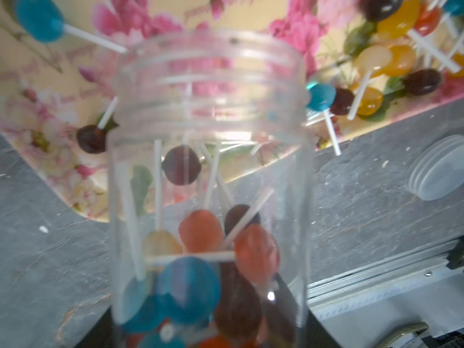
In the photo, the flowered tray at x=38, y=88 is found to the left of the gripper.
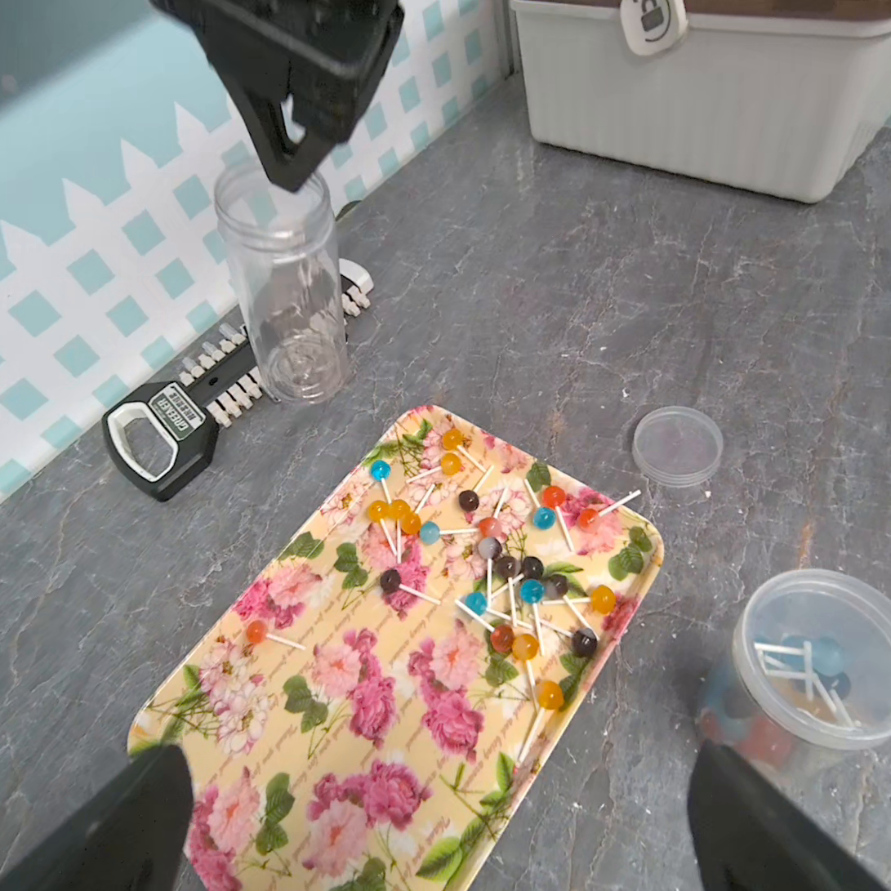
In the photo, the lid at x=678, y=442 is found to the right of the gripper.
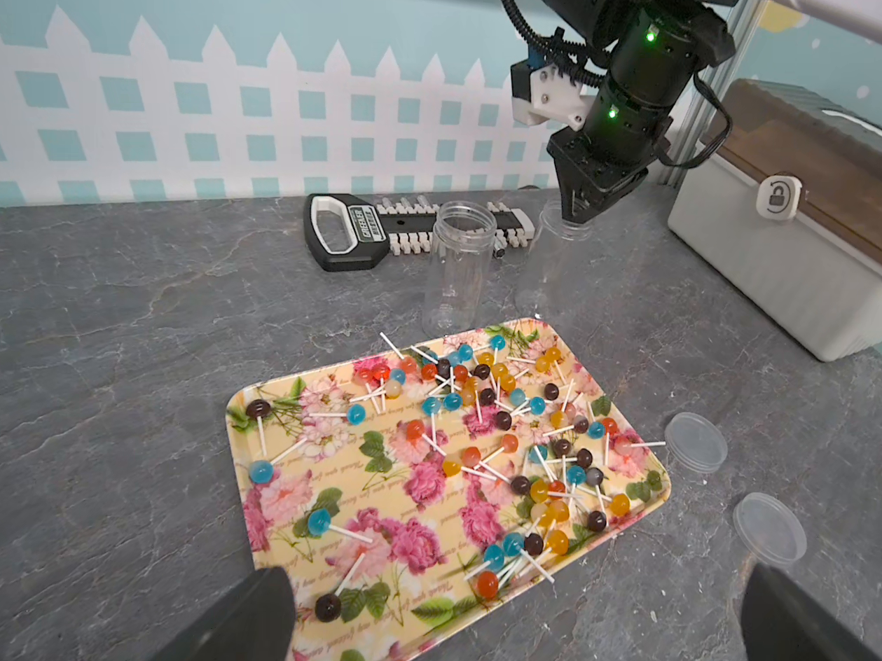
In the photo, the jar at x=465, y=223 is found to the left of the gripper.
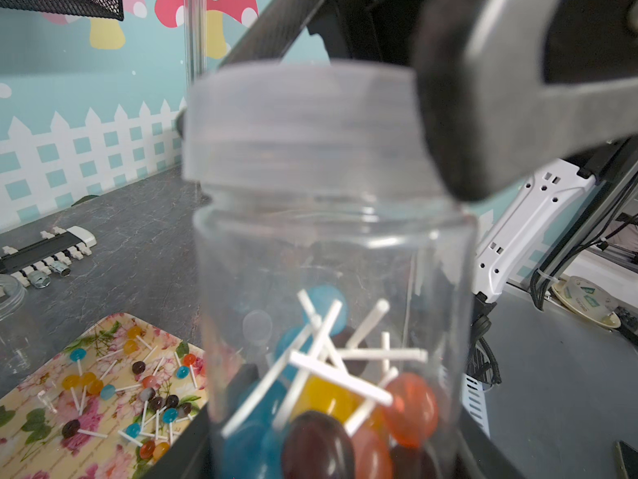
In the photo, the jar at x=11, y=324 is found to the left of the gripper.
